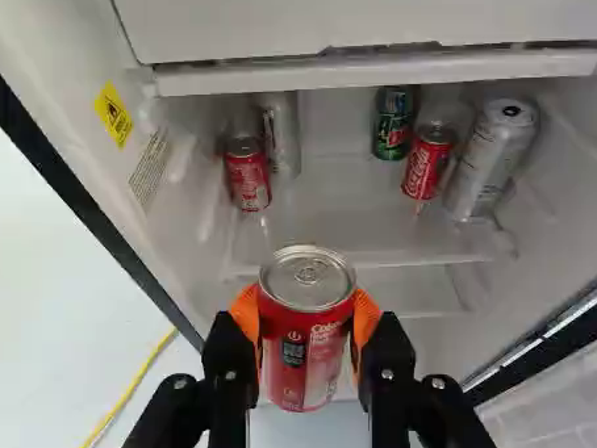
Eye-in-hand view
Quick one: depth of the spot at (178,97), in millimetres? Roughly 312 mm
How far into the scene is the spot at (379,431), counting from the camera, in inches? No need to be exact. Roughly 4 in
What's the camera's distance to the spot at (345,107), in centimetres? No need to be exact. Roughly 54 cm
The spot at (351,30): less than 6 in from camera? No
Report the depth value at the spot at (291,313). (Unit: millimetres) Roughly 123 mm
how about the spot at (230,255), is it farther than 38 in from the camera No
